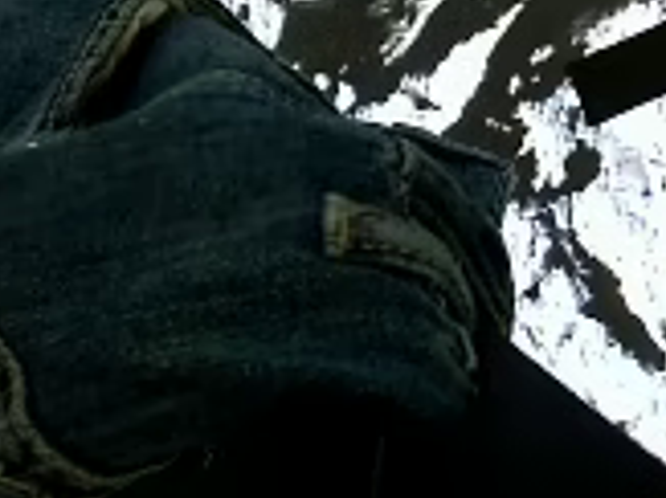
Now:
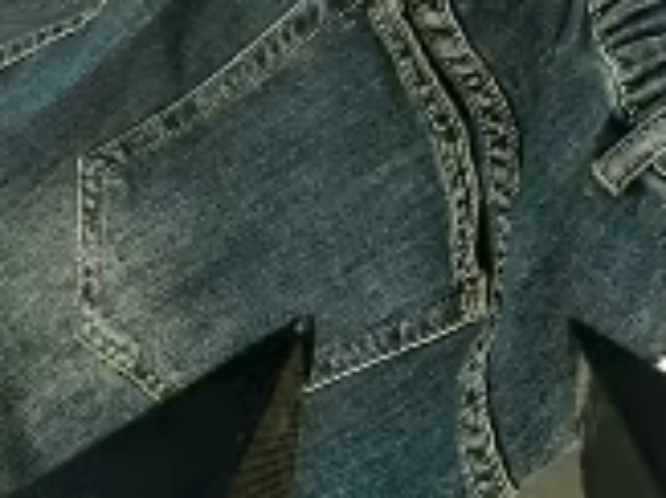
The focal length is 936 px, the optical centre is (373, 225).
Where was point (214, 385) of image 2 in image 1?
on the gripper
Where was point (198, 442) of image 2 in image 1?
on the gripper
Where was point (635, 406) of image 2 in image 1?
on the gripper
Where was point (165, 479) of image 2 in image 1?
on the gripper
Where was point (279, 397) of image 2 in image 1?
on the gripper
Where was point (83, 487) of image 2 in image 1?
on the gripper
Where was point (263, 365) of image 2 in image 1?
on the gripper
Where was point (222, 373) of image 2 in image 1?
on the gripper
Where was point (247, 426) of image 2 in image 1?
on the gripper
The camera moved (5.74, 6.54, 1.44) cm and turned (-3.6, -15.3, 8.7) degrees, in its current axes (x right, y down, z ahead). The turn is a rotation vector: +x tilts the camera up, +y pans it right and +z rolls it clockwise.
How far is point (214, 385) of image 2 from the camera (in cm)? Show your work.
Match in image 1: it moves with the camera, so can't triangulate
Depth by eye ≈ 13.9 cm
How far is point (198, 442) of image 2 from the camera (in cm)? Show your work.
Match in image 1: it moves with the camera, so can't triangulate
Depth by eye ≈ 12.1 cm
